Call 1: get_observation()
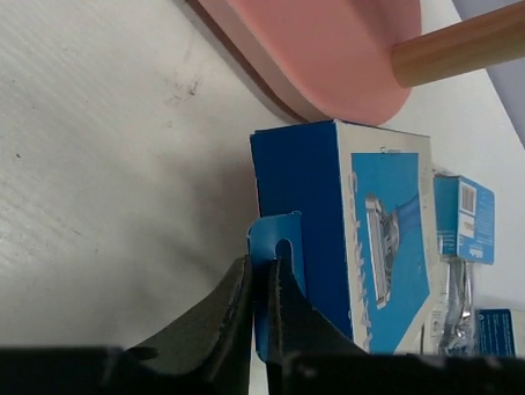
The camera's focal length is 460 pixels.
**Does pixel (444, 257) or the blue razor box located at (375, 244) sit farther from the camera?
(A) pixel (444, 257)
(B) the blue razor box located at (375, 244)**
A

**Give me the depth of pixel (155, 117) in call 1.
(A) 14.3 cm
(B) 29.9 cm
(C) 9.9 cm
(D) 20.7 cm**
D

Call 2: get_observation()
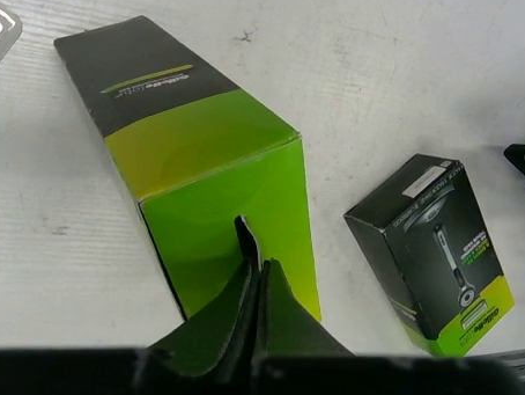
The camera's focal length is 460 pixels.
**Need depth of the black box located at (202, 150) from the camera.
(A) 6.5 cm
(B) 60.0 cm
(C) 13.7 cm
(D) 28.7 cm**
C

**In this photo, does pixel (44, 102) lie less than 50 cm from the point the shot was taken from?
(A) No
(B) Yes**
B

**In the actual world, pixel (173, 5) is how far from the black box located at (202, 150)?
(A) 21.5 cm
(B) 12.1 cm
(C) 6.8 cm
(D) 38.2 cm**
A

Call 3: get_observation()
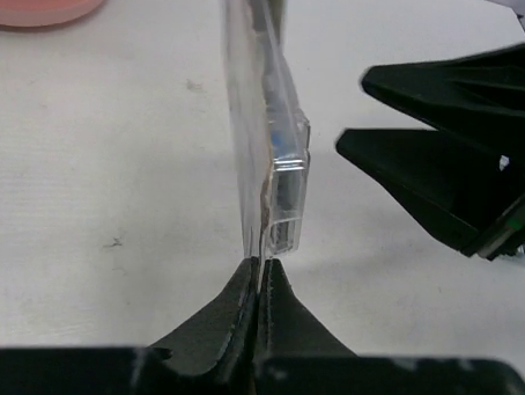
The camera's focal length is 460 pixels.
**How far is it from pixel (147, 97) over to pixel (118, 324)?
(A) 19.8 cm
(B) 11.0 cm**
A

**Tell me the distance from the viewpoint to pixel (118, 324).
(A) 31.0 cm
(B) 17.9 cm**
A

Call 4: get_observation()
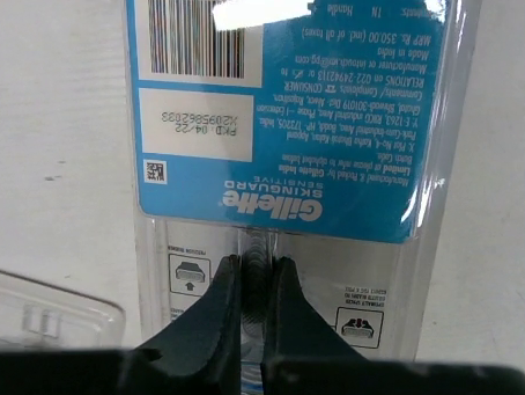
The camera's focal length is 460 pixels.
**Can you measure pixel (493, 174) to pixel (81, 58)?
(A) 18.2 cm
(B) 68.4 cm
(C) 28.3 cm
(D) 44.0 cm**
A

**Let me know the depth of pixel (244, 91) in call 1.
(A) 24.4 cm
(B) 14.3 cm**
A

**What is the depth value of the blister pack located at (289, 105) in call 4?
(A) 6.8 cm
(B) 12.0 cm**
B

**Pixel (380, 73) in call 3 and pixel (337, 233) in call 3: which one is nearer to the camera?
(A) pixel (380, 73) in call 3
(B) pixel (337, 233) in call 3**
A

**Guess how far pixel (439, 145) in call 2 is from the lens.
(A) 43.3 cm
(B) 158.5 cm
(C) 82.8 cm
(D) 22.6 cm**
A

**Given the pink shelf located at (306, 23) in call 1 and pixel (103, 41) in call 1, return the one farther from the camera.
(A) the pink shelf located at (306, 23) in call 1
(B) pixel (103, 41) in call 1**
A

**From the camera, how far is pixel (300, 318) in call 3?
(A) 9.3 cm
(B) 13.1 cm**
A

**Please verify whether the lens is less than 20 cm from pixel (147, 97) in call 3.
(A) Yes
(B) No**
B

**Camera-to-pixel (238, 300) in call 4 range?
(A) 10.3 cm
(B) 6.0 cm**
A

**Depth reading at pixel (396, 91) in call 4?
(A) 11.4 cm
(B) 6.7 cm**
A

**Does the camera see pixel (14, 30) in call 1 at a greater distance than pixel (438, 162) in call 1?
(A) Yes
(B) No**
B

